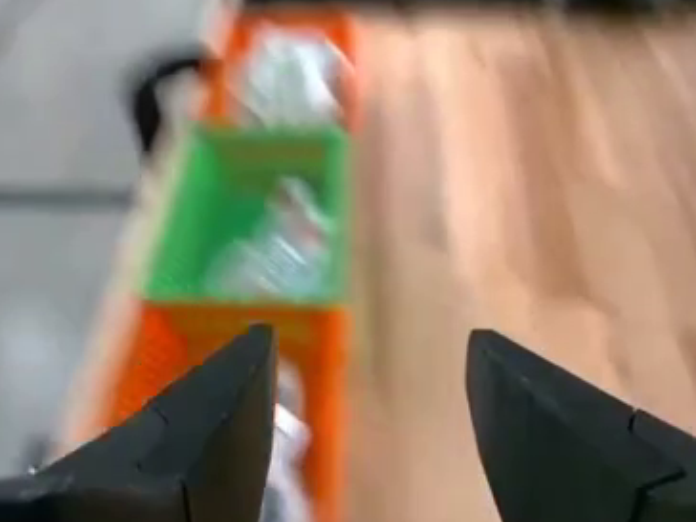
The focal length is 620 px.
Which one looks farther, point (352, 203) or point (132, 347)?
point (352, 203)

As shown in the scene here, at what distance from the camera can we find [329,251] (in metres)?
0.380

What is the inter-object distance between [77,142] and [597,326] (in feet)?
5.919

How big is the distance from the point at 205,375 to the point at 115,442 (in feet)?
0.064

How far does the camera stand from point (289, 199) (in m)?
0.448

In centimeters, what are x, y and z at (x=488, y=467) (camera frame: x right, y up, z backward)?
(2.2, -3.2, -9.7)

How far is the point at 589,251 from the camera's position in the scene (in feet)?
1.417

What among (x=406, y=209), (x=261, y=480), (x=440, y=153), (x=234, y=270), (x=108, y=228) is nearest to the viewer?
(x=261, y=480)

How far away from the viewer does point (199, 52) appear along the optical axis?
52.0cm

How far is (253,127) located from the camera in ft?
1.545

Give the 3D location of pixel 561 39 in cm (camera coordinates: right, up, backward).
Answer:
(20.8, 21.7, -60.7)

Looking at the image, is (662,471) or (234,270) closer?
(662,471)

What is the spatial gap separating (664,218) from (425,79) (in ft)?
0.786

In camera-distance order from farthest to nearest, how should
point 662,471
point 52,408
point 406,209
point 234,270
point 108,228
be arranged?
point 108,228 > point 52,408 > point 406,209 > point 234,270 > point 662,471

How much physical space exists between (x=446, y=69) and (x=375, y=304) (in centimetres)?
27.8

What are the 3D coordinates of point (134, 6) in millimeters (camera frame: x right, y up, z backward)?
(-839, 999, -2387)

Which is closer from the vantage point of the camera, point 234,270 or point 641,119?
point 234,270

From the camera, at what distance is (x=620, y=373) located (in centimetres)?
36.9

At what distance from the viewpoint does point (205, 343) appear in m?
0.356

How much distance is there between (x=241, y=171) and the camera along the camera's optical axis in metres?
0.450

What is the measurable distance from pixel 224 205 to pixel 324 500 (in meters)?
0.245

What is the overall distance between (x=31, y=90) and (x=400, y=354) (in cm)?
208.1

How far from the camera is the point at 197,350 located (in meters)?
0.360
